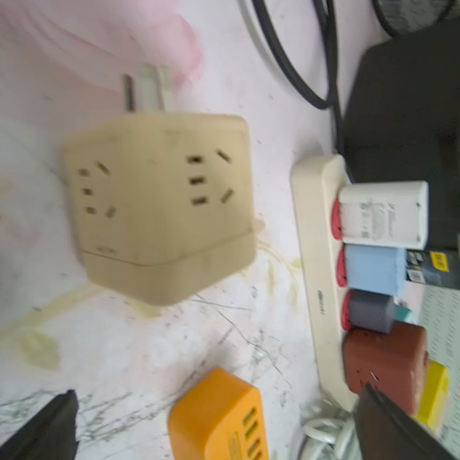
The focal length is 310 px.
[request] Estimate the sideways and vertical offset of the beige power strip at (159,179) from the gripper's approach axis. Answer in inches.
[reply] 0.7 inches left and 2.4 inches up
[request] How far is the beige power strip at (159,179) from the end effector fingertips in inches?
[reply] 2.7 inches
